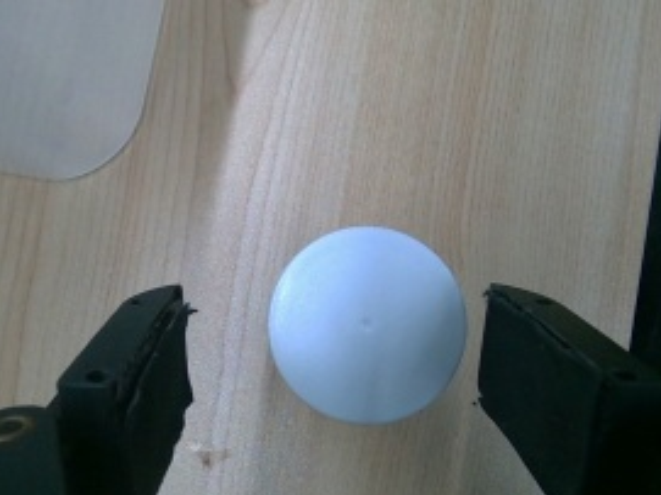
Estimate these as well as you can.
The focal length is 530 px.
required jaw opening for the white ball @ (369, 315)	4.0 centimetres
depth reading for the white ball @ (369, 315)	10.9 centimetres
